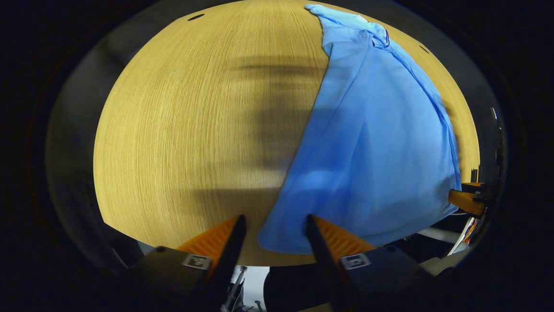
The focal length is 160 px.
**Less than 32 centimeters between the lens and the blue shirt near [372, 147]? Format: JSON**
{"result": true}

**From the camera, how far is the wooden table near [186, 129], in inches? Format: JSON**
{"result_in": 5.9}

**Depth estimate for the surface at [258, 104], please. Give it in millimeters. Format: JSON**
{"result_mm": 154}

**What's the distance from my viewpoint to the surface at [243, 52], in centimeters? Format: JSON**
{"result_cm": 16.0}

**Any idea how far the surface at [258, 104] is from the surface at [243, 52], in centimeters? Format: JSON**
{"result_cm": 10.2}

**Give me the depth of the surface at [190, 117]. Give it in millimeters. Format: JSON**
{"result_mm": 152}

